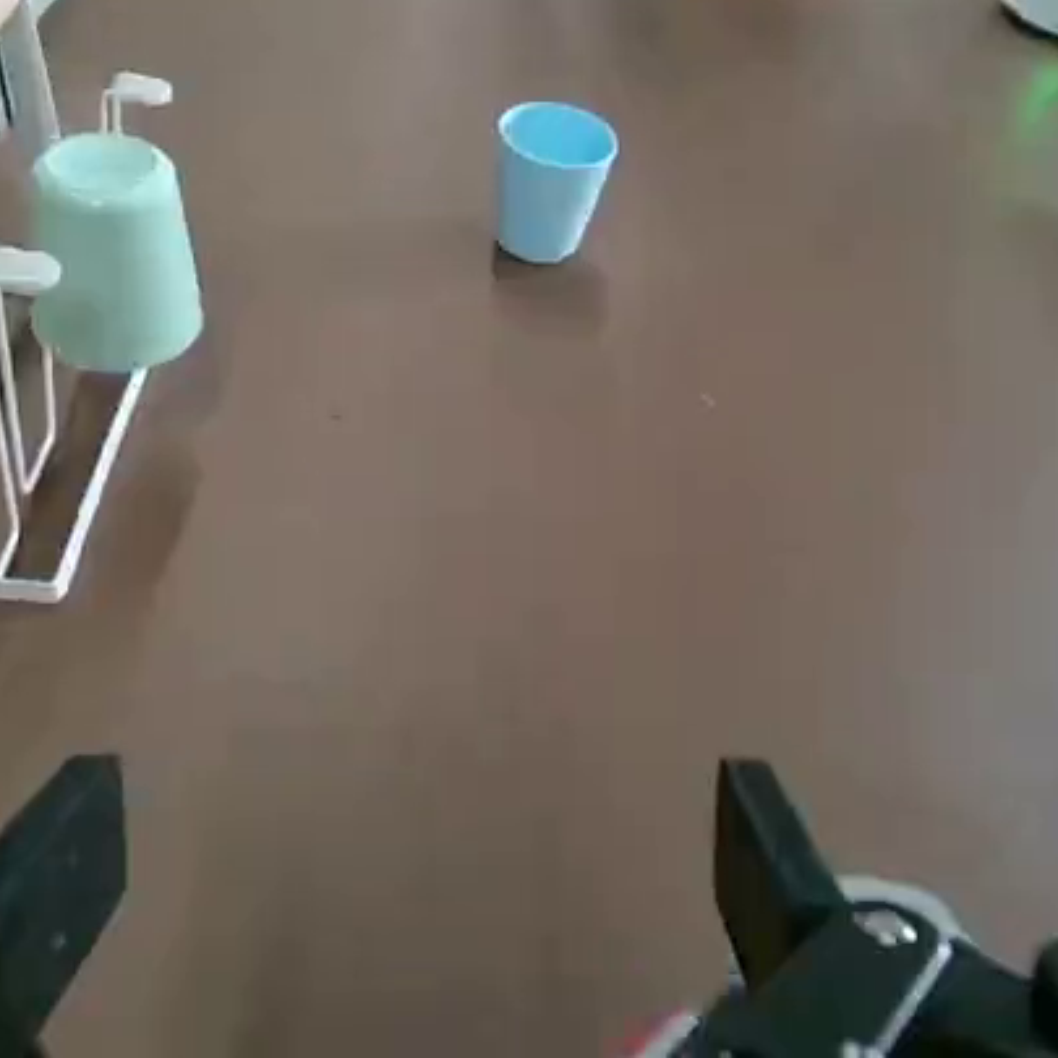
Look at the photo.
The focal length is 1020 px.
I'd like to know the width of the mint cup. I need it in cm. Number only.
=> 5.8
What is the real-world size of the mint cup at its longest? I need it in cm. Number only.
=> 10.2
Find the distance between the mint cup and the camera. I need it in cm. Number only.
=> 41.3
